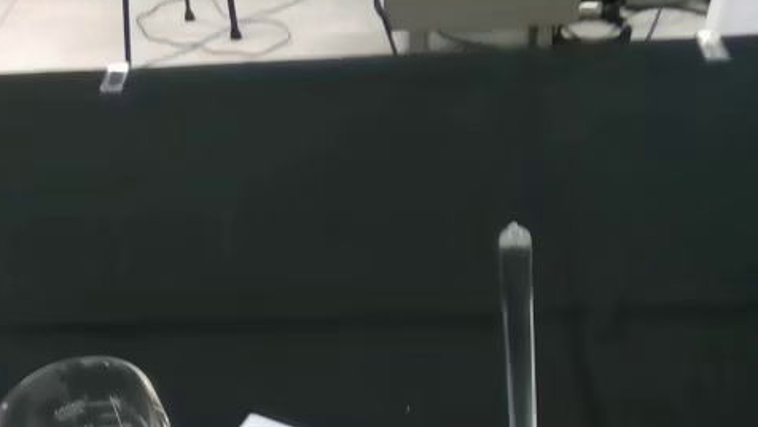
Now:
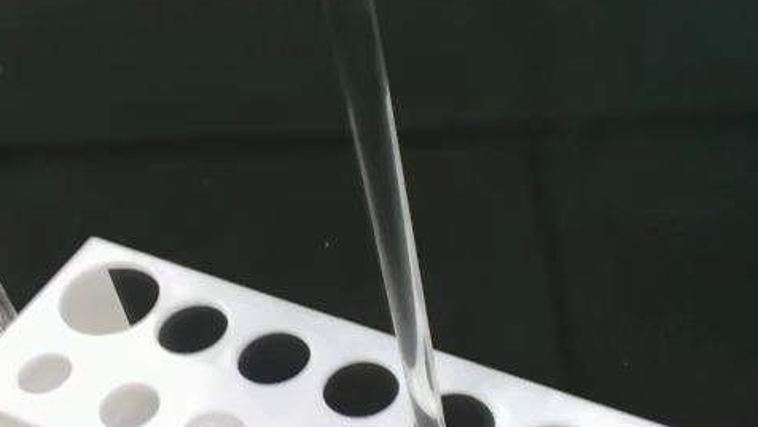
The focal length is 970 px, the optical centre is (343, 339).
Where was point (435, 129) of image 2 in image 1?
[491, 310]
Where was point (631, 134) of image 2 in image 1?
[653, 317]
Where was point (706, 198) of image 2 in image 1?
[718, 373]
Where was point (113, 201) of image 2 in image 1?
[228, 368]
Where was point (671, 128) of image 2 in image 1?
[686, 312]
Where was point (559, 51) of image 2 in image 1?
[589, 244]
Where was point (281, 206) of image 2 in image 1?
[367, 374]
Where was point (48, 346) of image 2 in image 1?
out of view
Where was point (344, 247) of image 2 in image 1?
[423, 410]
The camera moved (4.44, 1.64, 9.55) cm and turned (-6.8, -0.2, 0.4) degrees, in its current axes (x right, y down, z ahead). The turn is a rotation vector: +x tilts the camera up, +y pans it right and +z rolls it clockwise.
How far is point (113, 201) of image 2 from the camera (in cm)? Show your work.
In image 1: (228, 368)
Lens distortion: small
Without the rotation = (228, 368) rotated by (6.8, 0.2, -0.4) degrees = (231, 253)
Shift in x = 231 - 113 = 118 px
Pixels from centre = 231 - 343 = -112 px
Depth = (focal length * move right - pixels from centre * move ahead) / shift = (970 * 4.44 - (-112) * 9.55) / 118 = (4306.8 - (-1069.6)) / 118 = 5376.4 / 118 = 45.6 cm
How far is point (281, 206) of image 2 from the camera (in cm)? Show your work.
In image 1: (367, 374)
Lens distortion: small
Without the rotation = (367, 374) rotated by (6.8, 0.2, -0.4) degrees = (370, 258)
Shift in x = 370 - 281 = 89 px
Pixels from centre = 370 - 343 = 27 px
Depth = (focal length * move right - pixels from centre * move ahead) / shift = (970 * 4.44 - 27 * 9.55) / 89 = (4306.8 - 257.85) / 89 = 4048.95 / 89 = 45.5 cm
